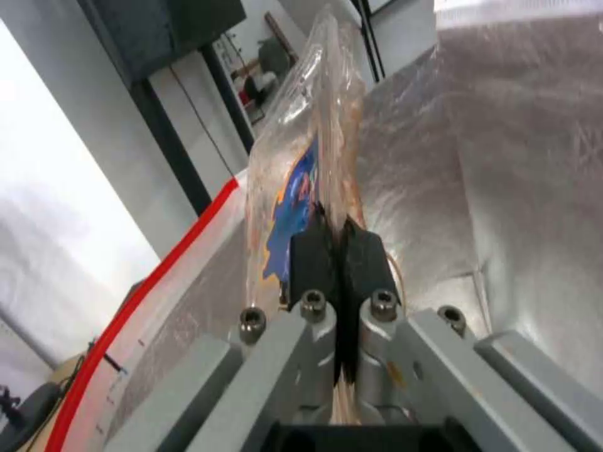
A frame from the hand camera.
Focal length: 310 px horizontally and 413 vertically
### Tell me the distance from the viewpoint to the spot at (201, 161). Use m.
about 1.088 m

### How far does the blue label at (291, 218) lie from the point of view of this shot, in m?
about 0.155 m

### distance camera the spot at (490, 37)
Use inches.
about 6.5 in

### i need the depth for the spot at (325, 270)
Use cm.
about 10.9 cm

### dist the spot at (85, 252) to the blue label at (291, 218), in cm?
about 88.3 cm

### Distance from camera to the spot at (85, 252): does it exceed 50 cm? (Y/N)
Y

